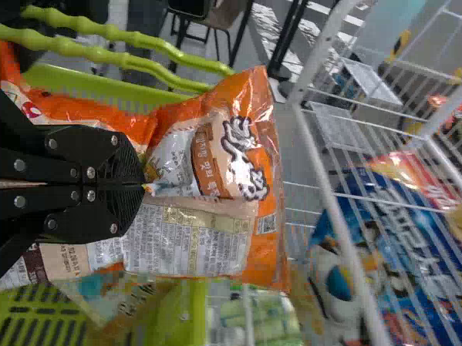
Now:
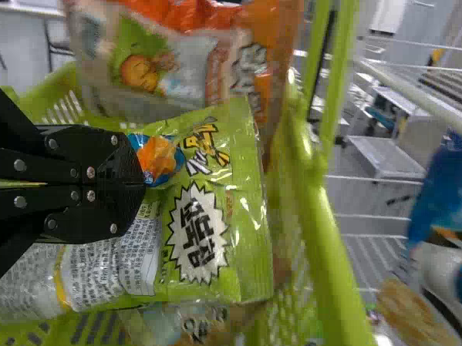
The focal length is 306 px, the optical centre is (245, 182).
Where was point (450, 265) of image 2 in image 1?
[328, 264]
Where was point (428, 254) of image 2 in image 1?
[318, 254]
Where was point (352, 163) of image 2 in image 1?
[310, 130]
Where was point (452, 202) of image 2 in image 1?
hidden
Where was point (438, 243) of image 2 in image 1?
[326, 248]
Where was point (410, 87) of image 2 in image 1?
[314, 159]
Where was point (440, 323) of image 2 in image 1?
[313, 300]
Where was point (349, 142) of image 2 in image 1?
[310, 109]
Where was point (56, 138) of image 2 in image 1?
on the gripper
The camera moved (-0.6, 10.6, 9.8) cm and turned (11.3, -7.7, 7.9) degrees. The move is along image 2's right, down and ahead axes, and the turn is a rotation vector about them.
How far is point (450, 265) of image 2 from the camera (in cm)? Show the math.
Same point in image 1: (328, 264)
Lens distortion: small
With the camera's turn undone = (328, 264) rotated by (-11.3, 7.7, -7.9) degrees = (399, 322)
Parallax in y = 322 − 265 = 57 px
Pixels from centre = 322 − 182 = 140 px
Depth = (focal length × move down − pixels from centre × move ahead) / parallax = (306 × 10.6 − 140 × 9.8) / 57 = (3243.6 − 1372) / 57 = 1871.6 / 57 = 32.8 cm
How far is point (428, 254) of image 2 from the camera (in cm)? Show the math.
Same point in image 1: (318, 254)
Lens distortion: small
With the camera's turn undone = (318, 254) rotated by (-11.3, 7.7, -7.9) degrees = (385, 311)
Parallax in y = 311 − 254 = 57 px
Pixels from centre = 311 − 182 = 129 px
Depth = (focal length × move down − pixels from centre × move ahead) / parallax = (306 × 10.6 − 129 × 9.8) / 57 = (3243.6 − 1264.2) / 57 = 1979.4 / 57 = 34.7 cm
